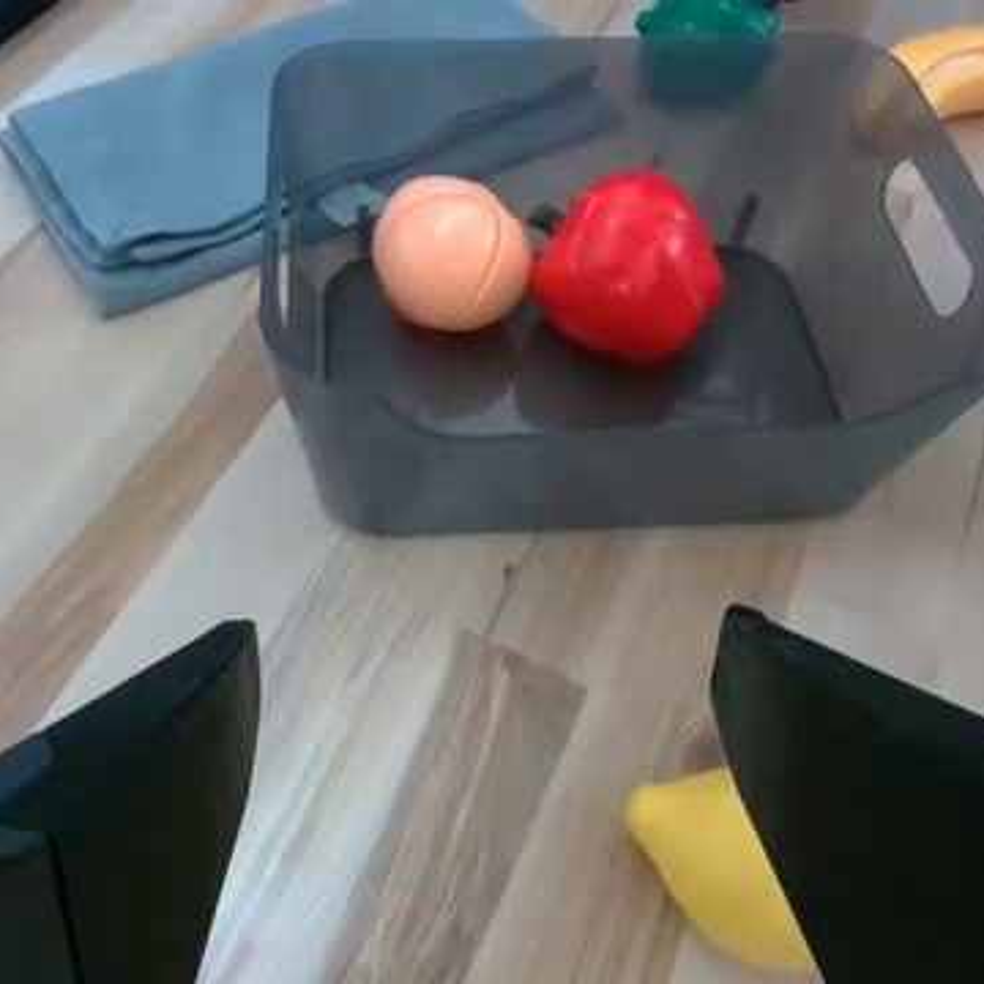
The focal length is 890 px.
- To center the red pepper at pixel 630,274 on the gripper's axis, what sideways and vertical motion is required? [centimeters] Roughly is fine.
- You'd move 6 centimeters to the right and 3 centimeters up.
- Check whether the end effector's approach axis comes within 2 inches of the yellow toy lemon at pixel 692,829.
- no
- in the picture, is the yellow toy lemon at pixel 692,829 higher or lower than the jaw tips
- In the picture, the yellow toy lemon at pixel 692,829 appears lower than the jaw tips.
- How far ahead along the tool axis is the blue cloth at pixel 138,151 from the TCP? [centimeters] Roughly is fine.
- Around 28 centimeters forward.
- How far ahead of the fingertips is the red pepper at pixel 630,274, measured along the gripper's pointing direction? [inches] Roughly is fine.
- Estimated 7 inches.
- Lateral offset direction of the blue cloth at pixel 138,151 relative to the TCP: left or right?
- Left, I think.
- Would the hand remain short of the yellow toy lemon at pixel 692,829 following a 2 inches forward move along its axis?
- yes
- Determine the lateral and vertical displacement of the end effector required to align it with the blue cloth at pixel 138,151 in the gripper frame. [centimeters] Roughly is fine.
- To center the blue cloth at pixel 138,151 on the tool axis, the gripper moves 12 centimeters to the left and 7 centimeters up.
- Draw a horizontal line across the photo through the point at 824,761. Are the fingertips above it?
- Yes.
